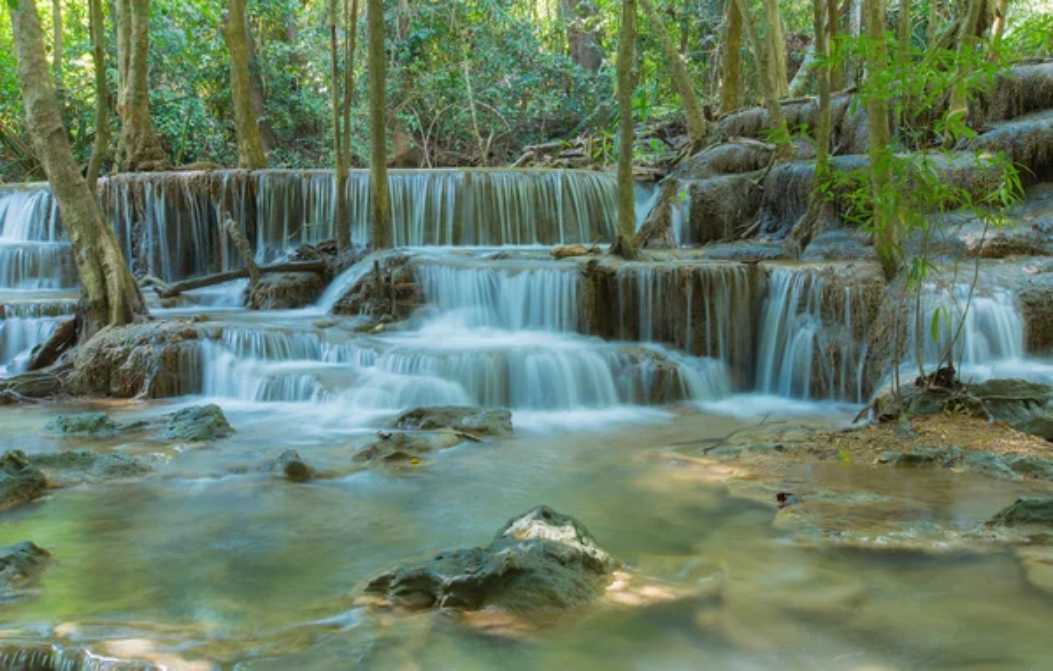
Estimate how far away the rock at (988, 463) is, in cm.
539.1
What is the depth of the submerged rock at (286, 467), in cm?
581.2
